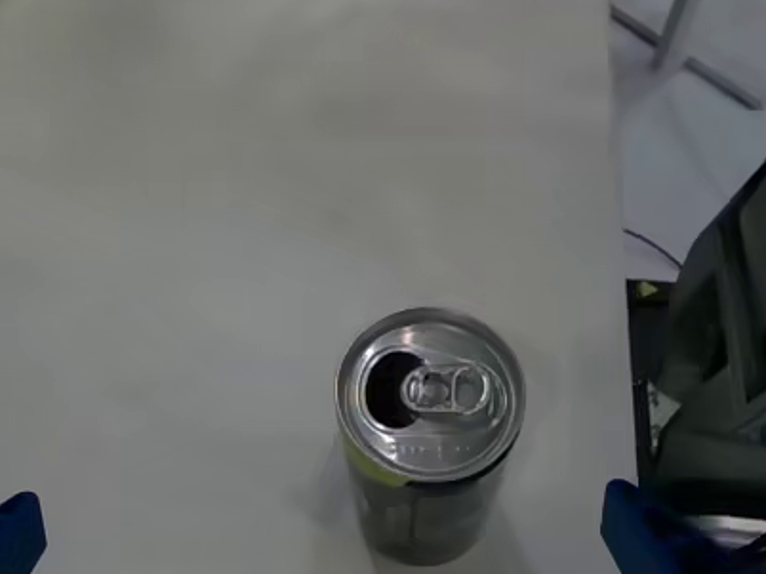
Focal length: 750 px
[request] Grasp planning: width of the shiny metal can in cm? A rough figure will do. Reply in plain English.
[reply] I'd say 5 cm.
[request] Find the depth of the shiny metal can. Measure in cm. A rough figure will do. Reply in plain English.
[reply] I'd estimate 20 cm.
